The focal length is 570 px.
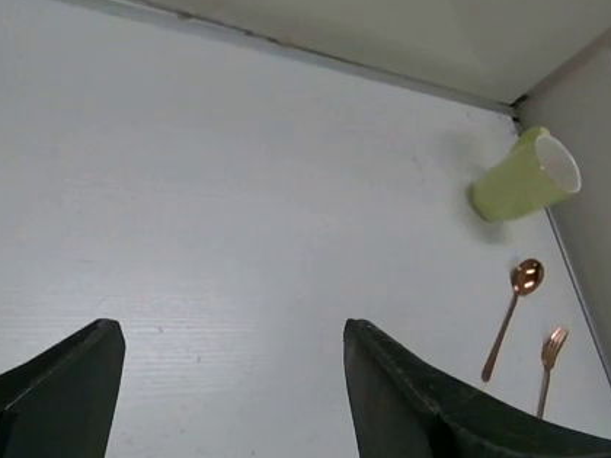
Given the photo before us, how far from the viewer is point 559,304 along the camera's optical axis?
814 mm

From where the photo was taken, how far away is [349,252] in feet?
2.034

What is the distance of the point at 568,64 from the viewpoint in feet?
3.100

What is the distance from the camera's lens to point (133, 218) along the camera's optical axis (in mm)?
487

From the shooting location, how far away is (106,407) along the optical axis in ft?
0.436

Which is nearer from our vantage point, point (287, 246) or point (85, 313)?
point (85, 313)

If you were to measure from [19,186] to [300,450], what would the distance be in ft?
1.060

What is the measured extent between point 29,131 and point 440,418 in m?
0.473

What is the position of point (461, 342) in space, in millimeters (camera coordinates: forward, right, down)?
(663, 178, 131)

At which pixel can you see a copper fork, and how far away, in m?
(549,364), 0.739 m

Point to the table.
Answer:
[233,340]

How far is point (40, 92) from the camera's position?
48.8 centimetres

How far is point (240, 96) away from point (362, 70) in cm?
22.3

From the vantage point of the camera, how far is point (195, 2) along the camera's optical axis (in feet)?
2.095

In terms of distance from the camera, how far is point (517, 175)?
0.733 meters

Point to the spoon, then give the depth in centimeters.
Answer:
(508,316), 73.1 centimeters

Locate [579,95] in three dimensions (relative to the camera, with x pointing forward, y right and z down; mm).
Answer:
(943, 426, -207)

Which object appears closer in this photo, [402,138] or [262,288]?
[262,288]

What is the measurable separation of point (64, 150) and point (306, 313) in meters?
0.266

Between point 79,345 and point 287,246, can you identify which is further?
point 287,246
